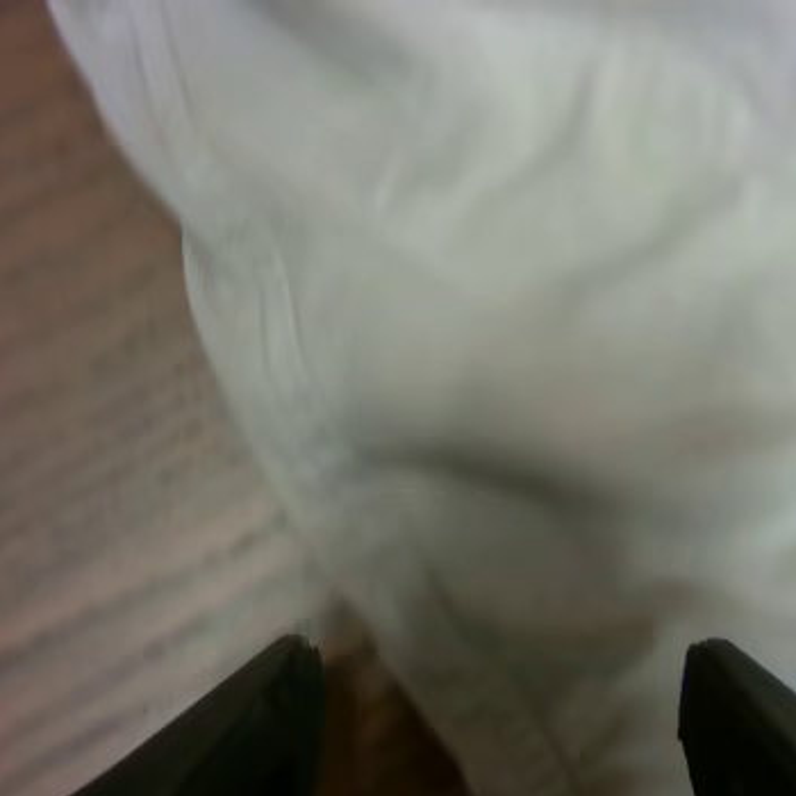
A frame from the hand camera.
How far is the cloth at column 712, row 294 beyond where the jaws currently end, along the gripper axis in cm? Just the number. 5.6
sideways move needed to align with the cloth in cm? 3.8 right
In the image seen by the wrist camera, must the arm shift upward or downward to aim at the cloth? up
